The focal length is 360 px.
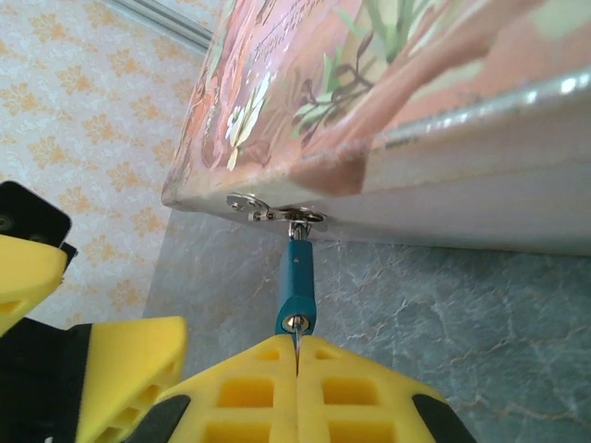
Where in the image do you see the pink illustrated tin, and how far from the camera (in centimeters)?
(416, 111), 4.9 centimeters

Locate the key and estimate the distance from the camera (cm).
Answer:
(297, 340), 8.8 cm

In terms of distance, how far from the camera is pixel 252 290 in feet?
0.908

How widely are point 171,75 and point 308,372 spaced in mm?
788

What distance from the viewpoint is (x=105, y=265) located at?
648mm

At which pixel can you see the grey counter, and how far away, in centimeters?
(443, 323), 13.2 centimeters

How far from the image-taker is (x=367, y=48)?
0.065m

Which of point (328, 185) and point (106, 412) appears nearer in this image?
point (328, 185)

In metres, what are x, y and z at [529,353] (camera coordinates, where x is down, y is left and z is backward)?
(0.040, -0.068, -0.105)

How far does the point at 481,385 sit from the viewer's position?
11.4 centimetres

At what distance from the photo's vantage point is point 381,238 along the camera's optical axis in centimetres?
14.9

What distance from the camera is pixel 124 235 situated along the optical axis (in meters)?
0.668

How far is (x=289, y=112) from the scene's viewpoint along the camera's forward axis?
89 millimetres

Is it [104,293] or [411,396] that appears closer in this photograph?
[411,396]

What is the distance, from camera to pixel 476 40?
4.4 centimetres

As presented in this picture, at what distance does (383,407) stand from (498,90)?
5.2 centimetres

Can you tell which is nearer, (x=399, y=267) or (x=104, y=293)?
(x=399, y=267)

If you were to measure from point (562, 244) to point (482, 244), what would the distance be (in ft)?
0.076

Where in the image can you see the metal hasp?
(277, 212)

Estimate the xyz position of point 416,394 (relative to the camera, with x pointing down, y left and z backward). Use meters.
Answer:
(0.032, -0.021, -0.064)

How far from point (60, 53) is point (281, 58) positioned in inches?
28.54

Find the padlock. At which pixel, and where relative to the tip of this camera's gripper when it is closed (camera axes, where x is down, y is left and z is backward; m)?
[296, 286], offset (-0.016, 0.001, -0.009)
